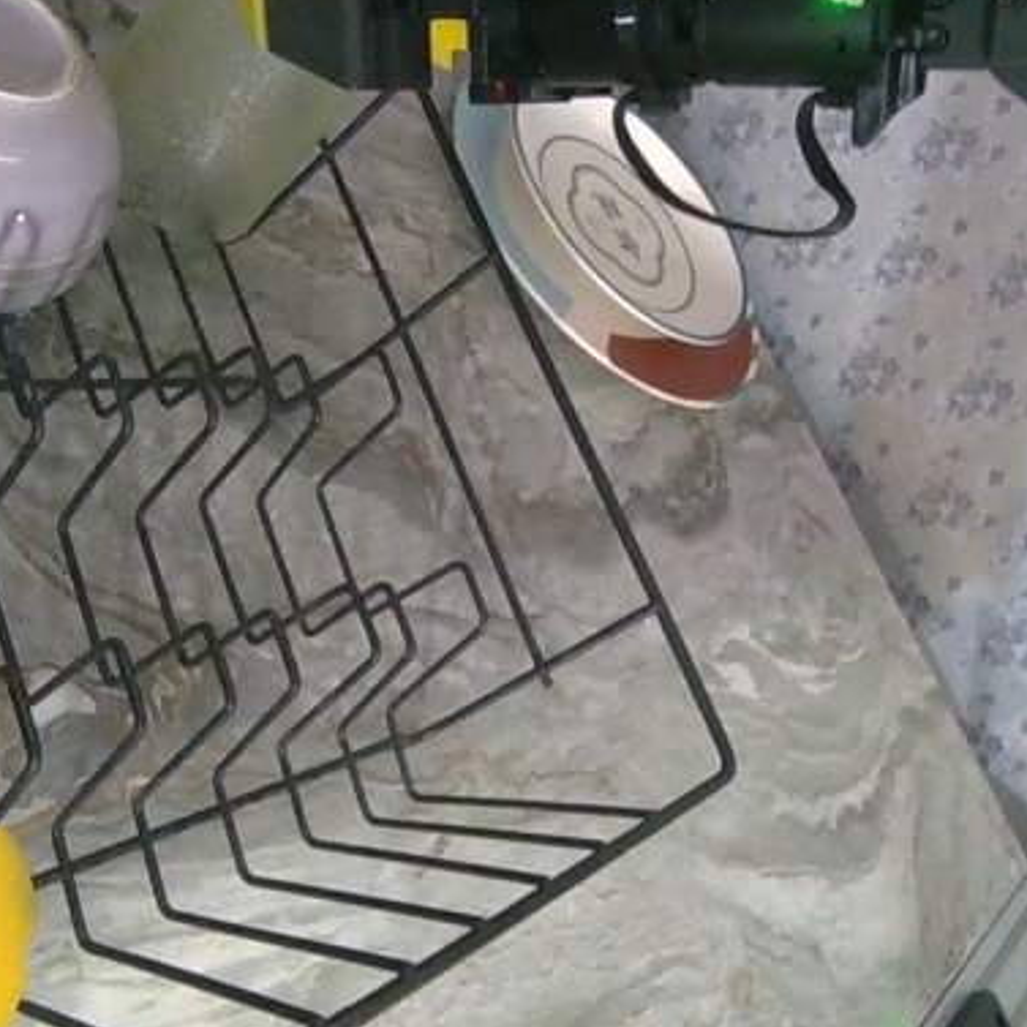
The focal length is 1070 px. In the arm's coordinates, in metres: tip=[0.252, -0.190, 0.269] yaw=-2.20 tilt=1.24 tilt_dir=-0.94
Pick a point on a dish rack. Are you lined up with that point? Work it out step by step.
Dish rack: at (224, 576)
Where the gripper would land, going straight down: left of the image
Offset right in the image ≈ 0.059 m
Offset up in the image ≈ 0.185 m
Image right, in the arm's axes = (cos(yaw), sin(yaw)) = (cos(-2.20), sin(-2.20)) = (-0.589, -0.808)
Image up, in the arm's axes = (-sin(yaw), cos(yaw)) = (0.808, -0.589)
Move = offset right * image right + offset up * image up = 0.059 * (-0.589, -0.808) + 0.185 * (0.808, -0.589) = (0.115, -0.157) m
New position = tip + move = (0.252, -0.190) + (0.115, -0.157) = (0.367, -0.347) m
Length of the move = sqrt(0.115^2 + (-0.157)^2) = 0.195 m
Lined up (within 0.02 m)? 0.195 >= 0.02, so no
